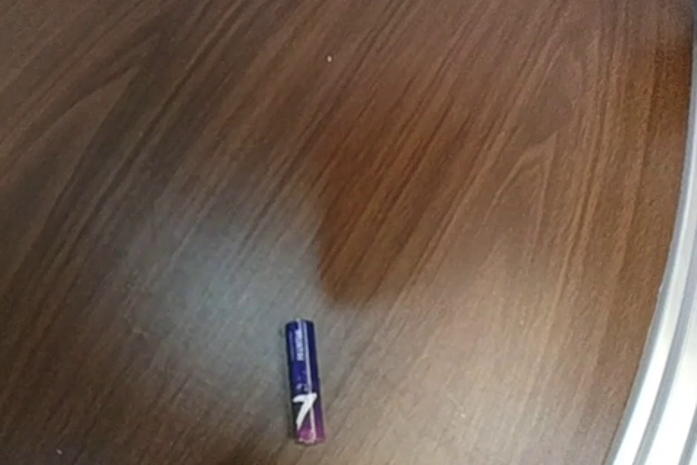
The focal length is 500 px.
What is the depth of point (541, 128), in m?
0.21
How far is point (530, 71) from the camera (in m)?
0.22
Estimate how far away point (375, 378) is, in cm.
17.8
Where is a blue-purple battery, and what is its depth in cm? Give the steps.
Location: (300, 330)
Edges: (298, 319), (309, 442)
Size in the image = sqrt((309 - 298)**2 + (442 - 319)**2) = 123 px
Real size ~ 4.3 cm
Depth = focal length * real size / size in the image = 500 * 4.3 / 123 = 17.5 cm
